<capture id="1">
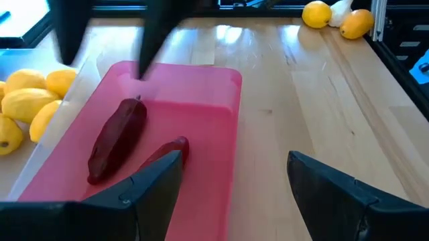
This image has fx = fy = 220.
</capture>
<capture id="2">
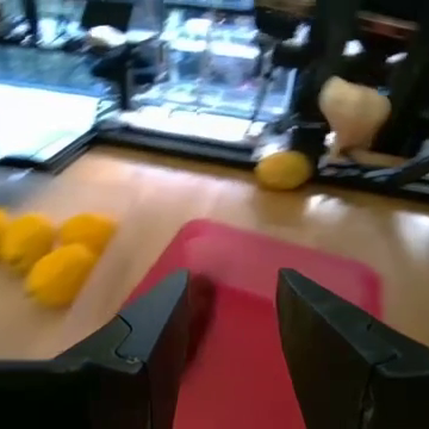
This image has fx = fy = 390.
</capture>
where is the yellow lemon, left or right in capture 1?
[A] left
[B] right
[B]

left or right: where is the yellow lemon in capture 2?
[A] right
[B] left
[B]

